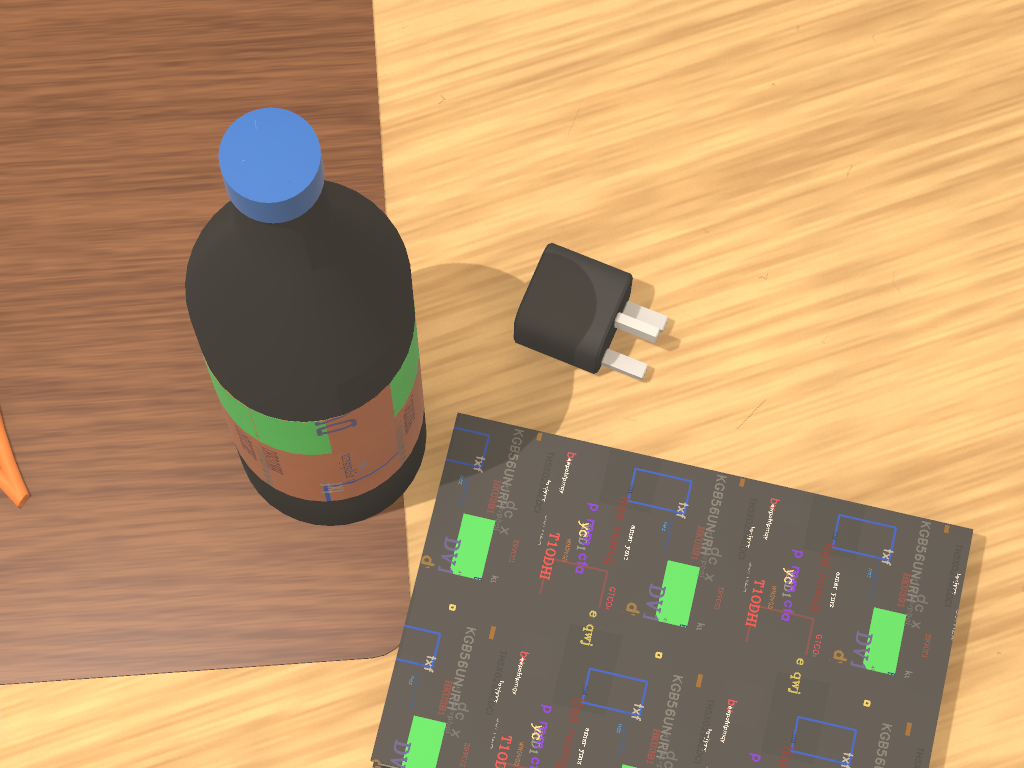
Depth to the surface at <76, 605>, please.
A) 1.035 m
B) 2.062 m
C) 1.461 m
A)
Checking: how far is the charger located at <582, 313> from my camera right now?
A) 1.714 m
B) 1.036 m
B)
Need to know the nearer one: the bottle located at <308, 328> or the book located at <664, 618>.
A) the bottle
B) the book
A)
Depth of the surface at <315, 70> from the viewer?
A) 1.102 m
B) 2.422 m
A)
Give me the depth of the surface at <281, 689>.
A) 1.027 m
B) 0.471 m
A)
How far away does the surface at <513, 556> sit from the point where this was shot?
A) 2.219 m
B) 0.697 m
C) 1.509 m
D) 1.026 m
D)
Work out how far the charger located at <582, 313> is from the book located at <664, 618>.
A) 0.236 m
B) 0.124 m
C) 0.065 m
B)
